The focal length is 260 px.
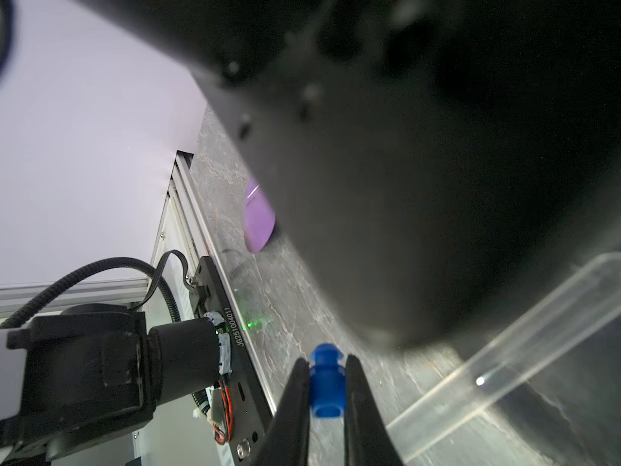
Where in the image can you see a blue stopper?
[325,387]

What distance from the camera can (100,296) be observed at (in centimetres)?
52.8

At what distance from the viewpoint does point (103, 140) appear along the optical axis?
0.391 m

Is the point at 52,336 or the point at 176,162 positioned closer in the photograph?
the point at 52,336

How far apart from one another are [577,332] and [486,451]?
0.188 feet

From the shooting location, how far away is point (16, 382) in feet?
0.528

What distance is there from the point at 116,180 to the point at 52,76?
14.7 cm

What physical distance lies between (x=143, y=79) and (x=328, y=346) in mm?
419

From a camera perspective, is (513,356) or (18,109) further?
(18,109)

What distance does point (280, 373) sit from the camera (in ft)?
0.691

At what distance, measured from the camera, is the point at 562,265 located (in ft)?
0.283

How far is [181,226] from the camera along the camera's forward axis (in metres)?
0.418

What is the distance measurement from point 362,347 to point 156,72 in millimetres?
412

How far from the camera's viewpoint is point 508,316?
98 millimetres

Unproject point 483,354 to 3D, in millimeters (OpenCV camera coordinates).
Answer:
(71, 46, 105)

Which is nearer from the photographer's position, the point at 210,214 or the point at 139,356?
the point at 139,356

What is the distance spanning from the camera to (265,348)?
9.00 inches

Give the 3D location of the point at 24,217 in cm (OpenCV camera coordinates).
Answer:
(-43.3, -2.3, 41.7)
